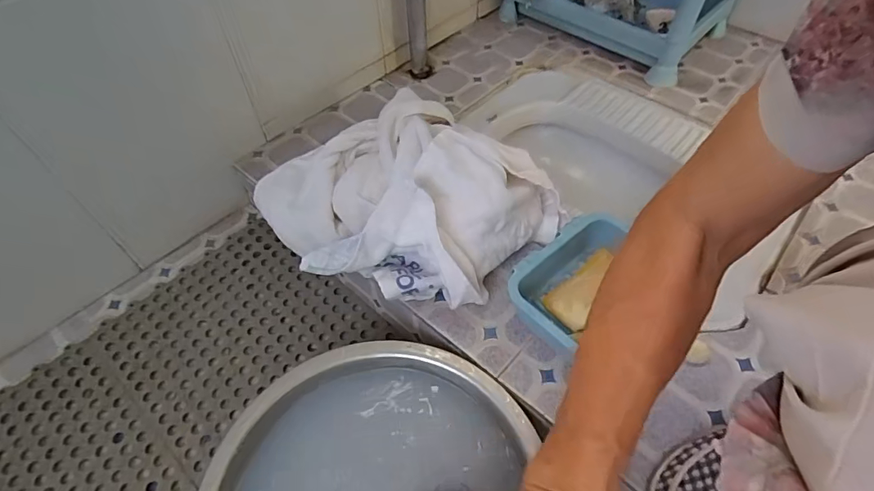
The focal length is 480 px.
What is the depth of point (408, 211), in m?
0.529
